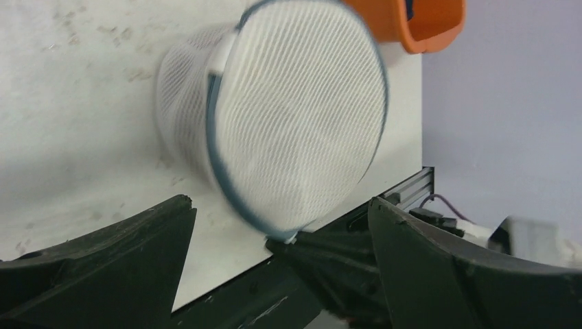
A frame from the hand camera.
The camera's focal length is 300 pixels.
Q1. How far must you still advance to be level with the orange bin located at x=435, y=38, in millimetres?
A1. 360

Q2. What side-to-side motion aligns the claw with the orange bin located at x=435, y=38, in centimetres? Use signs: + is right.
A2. 22.4

